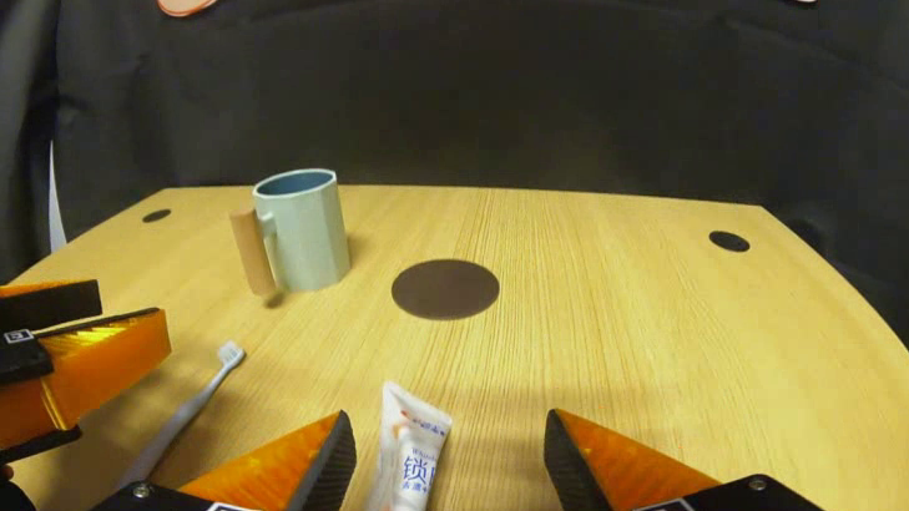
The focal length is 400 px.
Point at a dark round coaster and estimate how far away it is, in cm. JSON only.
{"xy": [447, 287], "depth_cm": 34.0}
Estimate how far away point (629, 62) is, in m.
0.383
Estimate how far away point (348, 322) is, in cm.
30.5
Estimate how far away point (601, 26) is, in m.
0.364
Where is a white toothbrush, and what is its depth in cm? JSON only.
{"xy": [231, 353], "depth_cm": 26.5}
